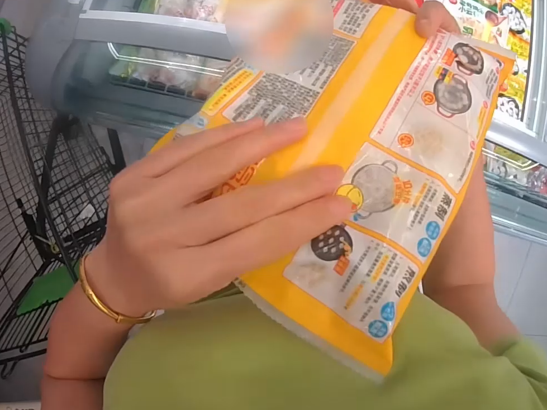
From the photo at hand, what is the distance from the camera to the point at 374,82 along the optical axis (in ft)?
0.590

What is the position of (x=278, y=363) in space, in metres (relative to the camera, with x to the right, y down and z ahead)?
(0.002, 0.076, 0.153)

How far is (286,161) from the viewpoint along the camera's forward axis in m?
0.167

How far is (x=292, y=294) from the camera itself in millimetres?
161

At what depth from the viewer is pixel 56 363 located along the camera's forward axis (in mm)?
230

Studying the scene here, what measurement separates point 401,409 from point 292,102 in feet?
0.554

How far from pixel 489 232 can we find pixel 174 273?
301 millimetres

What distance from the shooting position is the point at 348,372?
14.6 centimetres

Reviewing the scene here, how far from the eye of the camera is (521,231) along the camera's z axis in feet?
2.028

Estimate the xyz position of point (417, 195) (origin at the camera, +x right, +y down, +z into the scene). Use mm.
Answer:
(72, -5, 162)

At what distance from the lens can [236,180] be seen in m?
0.166

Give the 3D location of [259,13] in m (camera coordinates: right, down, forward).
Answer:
(-0.029, -0.338, 0.538)

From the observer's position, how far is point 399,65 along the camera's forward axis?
0.600 feet

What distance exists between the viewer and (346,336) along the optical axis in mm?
153
